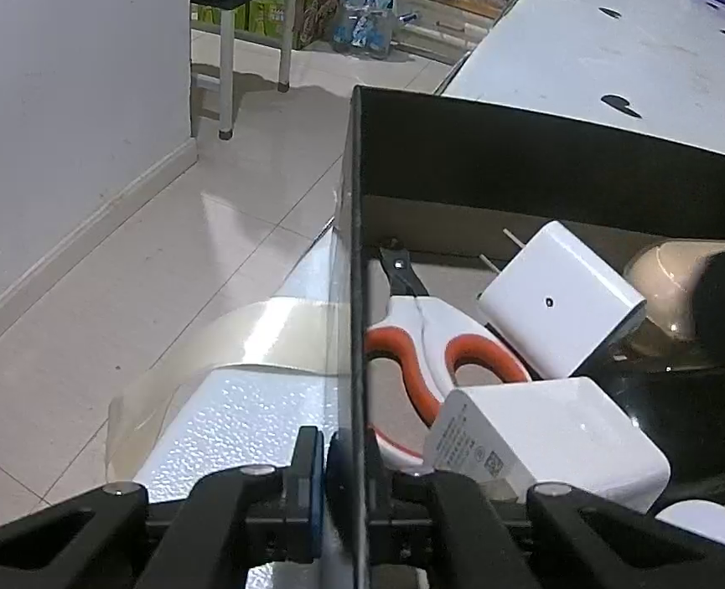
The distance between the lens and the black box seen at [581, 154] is twenty-one centimetres.
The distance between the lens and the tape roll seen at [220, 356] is twenty centimetres.
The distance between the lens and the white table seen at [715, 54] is fifty-six centimetres.
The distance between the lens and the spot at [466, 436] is fifteen centimetres.
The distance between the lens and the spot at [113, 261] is one hundred twenty-two centimetres.
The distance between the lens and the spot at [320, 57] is two hundred two centimetres.
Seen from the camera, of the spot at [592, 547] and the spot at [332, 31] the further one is the spot at [332, 31].
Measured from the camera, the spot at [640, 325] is twenty centimetres away.
